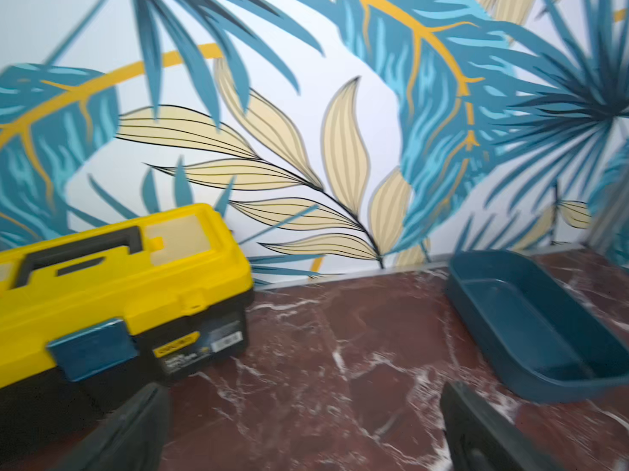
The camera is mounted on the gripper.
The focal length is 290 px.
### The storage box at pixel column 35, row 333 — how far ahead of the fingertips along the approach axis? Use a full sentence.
The approach depth from the fingertips to the storage box at pixel column 35, row 333 is about 5.5in.

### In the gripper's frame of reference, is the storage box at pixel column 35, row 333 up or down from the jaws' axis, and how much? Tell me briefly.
It's 4.6in down.

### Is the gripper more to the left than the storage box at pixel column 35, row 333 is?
no

